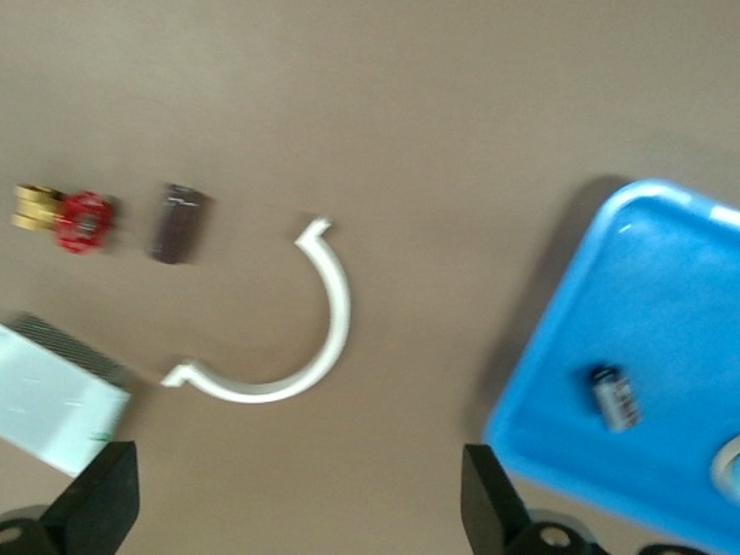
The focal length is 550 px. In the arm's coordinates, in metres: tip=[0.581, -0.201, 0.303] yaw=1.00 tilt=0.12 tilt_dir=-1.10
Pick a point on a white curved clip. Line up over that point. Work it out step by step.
White curved clip: at (335, 331)
Where the gripper would land: (343, 273)
Gap right in the picture ~ -0.005 m
Gap up in the picture ~ -0.045 m
Picture right, in the arm's axes = (cos(yaw), sin(yaw)) = (cos(1.00), sin(1.00)) = (0.540, 0.841)
Picture up, in the arm's axes = (-sin(yaw), cos(yaw)) = (-0.841, 0.540)
Move = gap right * picture right + gap up * picture up = -0.005 * (0.540, 0.841) + (-0.045) * (-0.841, 0.540) = (0.035, -0.029) m
Goal = tip + move = (0.581, -0.201) + (0.035, -0.029) = (0.616, -0.230) m
Length of the move = sqrt(0.035**2 + (-0.029)**2) = 0.045 m
Lined up before the move (within 0.02 m)? 0.045 >= 0.02, so no
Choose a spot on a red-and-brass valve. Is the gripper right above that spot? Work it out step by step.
Red-and-brass valve: at (66, 217)
Where the gripper would land: (343, 273)
Gap right in the picture ~ -0.213 m
Gap up in the picture ~ 0.052 m
Picture right, in the arm's axes = (cos(yaw), sin(yaw)) = (cos(1.00), sin(1.00)) = (0.540, 0.841)
Picture up, in the arm's axes = (-sin(yaw), cos(yaw)) = (-0.841, 0.540)
Move = gap right * picture right + gap up * picture up = -0.213 * (0.540, 0.841) + 0.052 * (-0.841, 0.540) = (-0.159, -0.151) m
Goal = tip + move = (0.581, -0.201) + (-0.159, -0.151) = (0.422, -0.352) m
Length of the move = sqrt((-0.159)**2 + (-0.151)**2) = 0.219 m
Lined up (within 0.02 m)? 0.219 >= 0.02, so no
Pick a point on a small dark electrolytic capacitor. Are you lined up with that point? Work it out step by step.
Small dark electrolytic capacitor: at (614, 396)
Where the gripper would land: (343, 273)
Gap right in the picture ~ 0.223 m
Gap up in the picture ~ -0.101 m
Picture right, in the arm's axes = (cos(yaw), sin(yaw)) = (cos(1.00), sin(1.00)) = (0.540, 0.841)
Picture up, in the arm's axes = (-sin(yaw), cos(yaw)) = (-0.841, 0.540)
Move = gap right * picture right + gap up * picture up = 0.223 * (0.540, 0.841) + (-0.101) * (-0.841, 0.540) = (0.205, 0.133) m
Goal = tip + move = (0.581, -0.201) + (0.205, 0.133) = (0.786, -0.068) m
Length of the move = sqrt(0.205**2 + 0.133**2) = 0.244 m
Lined up (within 0.02 m)? 0.244 >= 0.02, so no
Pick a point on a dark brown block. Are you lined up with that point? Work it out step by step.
Dark brown block: at (176, 222)
Where the gripper would land: (343, 273)
Gap right in the picture ~ -0.132 m
Gap up in the picture ~ 0.046 m
Picture right, in the arm's axes = (cos(yaw), sin(yaw)) = (cos(1.00), sin(1.00)) = (0.540, 0.841)
Picture up, in the arm's axes = (-sin(yaw), cos(yaw)) = (-0.841, 0.540)
Move = gap right * picture right + gap up * picture up = -0.132 * (0.540, 0.841) + 0.046 * (-0.841, 0.540) = (-0.110, -0.086) m
Goal = tip + move = (0.581, -0.201) + (-0.110, -0.086) = (0.471, -0.287) m
Length of the move = sqrt((-0.110)**2 + (-0.086)**2) = 0.140 m
Lined up (within 0.02 m)? 0.140 >= 0.02, so no
